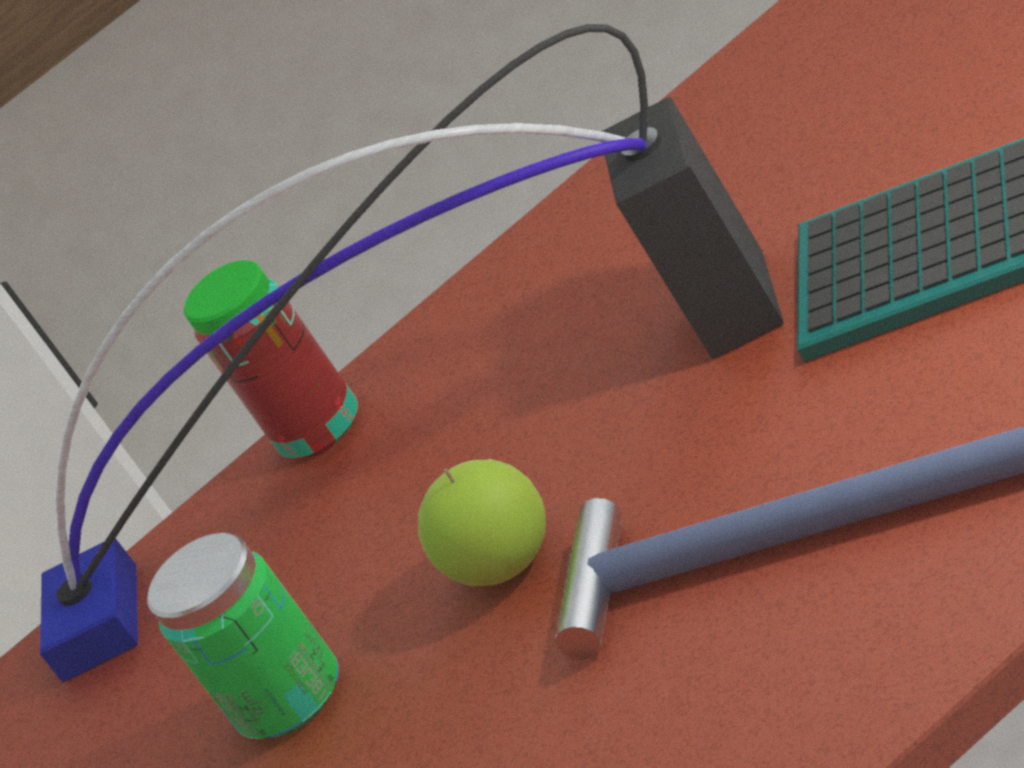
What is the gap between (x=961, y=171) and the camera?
2253 millimetres

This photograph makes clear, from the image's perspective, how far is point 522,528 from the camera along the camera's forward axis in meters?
2.162

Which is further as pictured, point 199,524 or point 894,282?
point 199,524

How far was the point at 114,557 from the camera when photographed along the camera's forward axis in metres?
2.380

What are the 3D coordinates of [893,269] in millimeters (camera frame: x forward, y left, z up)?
(2211, -233, 70)

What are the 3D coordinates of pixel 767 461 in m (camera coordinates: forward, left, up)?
(2.159, -0.152, -0.046)

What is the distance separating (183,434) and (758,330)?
1.198 ft

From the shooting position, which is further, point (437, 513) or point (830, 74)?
point (830, 74)

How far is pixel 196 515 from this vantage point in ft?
7.962

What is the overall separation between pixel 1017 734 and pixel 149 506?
0.811 m

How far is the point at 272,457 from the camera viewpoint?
2434mm

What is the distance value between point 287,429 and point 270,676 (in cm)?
27.0

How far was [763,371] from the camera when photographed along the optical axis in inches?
87.76

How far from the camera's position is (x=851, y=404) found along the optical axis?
2.160 meters

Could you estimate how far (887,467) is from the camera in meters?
2.058

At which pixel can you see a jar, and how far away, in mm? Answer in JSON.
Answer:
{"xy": [275, 366], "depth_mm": 2362}

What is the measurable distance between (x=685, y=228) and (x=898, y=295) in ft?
0.445
